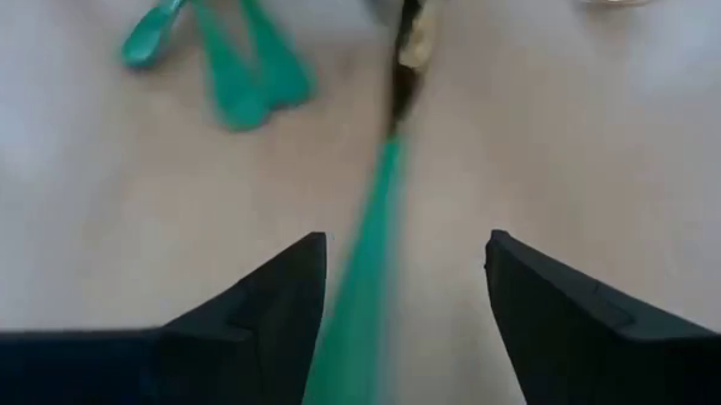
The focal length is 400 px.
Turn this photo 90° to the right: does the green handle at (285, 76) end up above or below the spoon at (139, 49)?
below
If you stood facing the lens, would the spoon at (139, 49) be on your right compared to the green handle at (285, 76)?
yes
